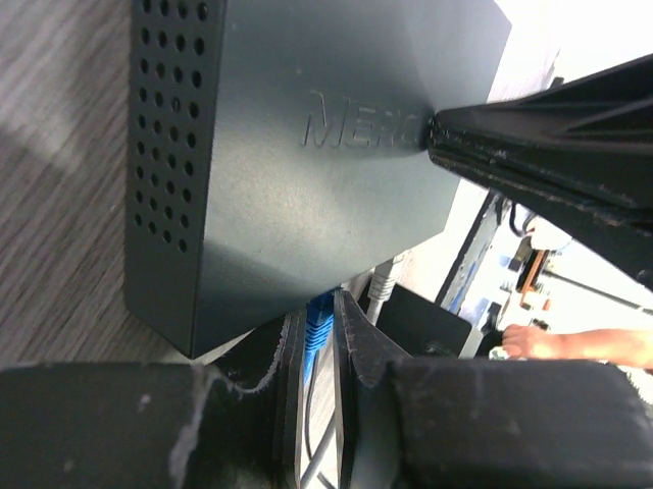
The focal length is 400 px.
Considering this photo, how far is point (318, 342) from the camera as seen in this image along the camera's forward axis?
0.495 ft

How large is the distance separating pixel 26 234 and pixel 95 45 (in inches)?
1.41

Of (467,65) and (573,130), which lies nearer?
(573,130)

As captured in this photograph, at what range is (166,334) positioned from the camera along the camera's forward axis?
8.5cm

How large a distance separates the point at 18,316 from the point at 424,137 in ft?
0.40

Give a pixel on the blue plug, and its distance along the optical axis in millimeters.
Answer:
(316,341), 149 millimeters

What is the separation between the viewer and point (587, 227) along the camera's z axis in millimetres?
111

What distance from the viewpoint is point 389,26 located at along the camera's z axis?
3.73 inches

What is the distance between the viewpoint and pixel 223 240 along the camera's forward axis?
0.08 m

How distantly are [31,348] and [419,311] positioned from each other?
0.17 m

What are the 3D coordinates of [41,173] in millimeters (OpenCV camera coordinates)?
(-50, -13, 69)

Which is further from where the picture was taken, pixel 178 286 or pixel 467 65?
pixel 467 65

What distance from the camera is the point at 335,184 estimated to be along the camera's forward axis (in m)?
0.10

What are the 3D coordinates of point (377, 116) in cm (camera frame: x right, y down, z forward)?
(1.3, -3.5, 10.6)

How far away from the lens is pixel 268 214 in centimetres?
8.5

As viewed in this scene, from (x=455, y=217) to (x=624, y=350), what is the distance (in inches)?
28.82

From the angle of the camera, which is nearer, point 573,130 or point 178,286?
point 178,286

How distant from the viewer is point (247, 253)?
84mm
